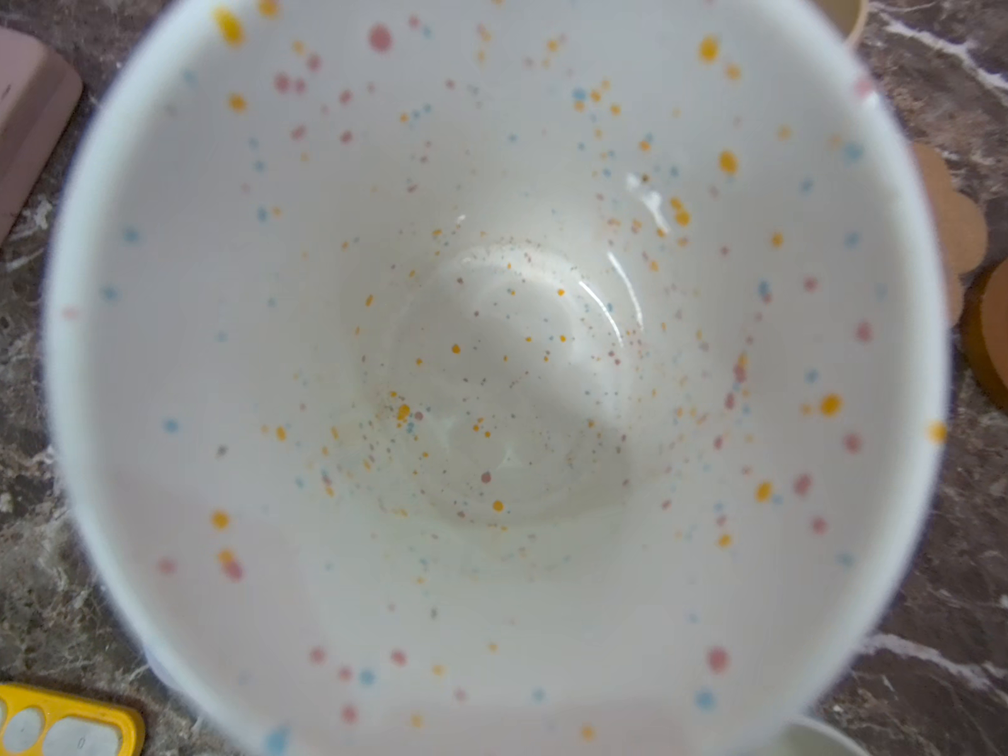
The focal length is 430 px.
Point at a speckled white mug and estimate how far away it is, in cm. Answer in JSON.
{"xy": [498, 350], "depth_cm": 12.6}
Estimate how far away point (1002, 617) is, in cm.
21.9
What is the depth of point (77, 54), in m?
0.293
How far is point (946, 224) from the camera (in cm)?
25.8
